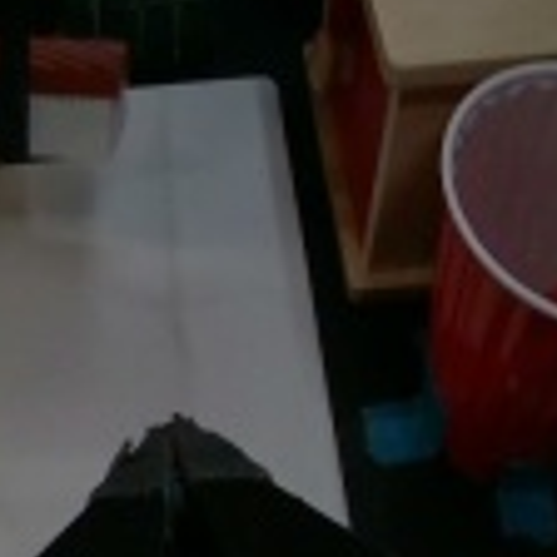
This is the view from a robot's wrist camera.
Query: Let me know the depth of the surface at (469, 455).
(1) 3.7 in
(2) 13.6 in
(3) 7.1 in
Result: (2) 13.6 in
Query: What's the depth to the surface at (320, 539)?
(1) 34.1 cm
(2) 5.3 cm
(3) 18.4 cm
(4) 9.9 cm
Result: (4) 9.9 cm
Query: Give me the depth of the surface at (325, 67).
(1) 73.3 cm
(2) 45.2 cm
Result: (2) 45.2 cm
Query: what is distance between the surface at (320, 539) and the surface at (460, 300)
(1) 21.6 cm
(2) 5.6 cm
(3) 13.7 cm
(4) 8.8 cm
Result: (1) 21.6 cm
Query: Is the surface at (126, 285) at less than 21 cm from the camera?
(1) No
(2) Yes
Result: (1) No
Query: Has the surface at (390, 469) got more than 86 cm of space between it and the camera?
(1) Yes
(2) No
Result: (2) No
